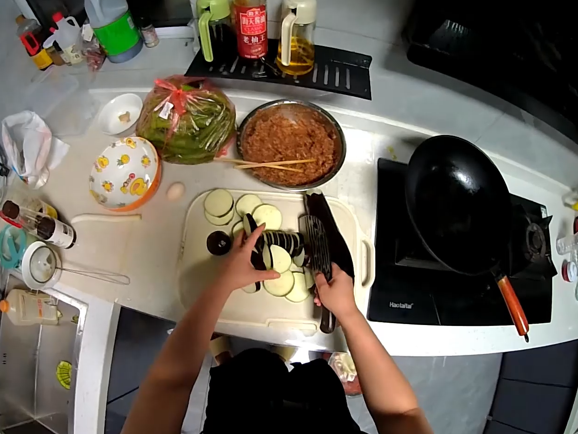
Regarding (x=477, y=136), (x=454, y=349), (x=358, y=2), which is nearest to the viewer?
(x=358, y=2)

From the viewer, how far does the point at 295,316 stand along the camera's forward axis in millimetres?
605

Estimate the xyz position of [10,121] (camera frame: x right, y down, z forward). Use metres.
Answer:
(-0.866, -0.306, 0.538)

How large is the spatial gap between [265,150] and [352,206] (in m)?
0.266

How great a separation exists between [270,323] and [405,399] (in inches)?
13.46

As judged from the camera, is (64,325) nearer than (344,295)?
No

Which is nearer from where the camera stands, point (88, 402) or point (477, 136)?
point (88, 402)

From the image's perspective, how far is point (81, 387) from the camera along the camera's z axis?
0.509 metres

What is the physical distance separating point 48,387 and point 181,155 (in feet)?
3.510

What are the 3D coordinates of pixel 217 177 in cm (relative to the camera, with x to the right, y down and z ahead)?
(-18.1, -10.0, 70.7)

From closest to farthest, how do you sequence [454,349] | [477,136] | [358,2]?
[358,2] → [454,349] → [477,136]

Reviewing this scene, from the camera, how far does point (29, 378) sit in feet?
2.037

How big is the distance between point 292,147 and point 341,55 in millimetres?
271

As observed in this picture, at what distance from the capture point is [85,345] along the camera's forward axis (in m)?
0.552

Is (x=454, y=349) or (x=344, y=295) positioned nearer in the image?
(x=344, y=295)

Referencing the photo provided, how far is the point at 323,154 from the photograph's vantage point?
2.351ft

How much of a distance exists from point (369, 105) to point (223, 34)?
421 millimetres

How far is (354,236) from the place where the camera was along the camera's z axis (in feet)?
2.195

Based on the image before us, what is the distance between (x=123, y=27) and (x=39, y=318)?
3.139ft

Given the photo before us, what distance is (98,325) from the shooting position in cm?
56.9

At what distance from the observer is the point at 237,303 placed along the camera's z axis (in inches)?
24.49

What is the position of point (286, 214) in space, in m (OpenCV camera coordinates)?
(-0.007, -0.005, 0.683)

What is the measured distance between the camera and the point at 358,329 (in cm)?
44.9
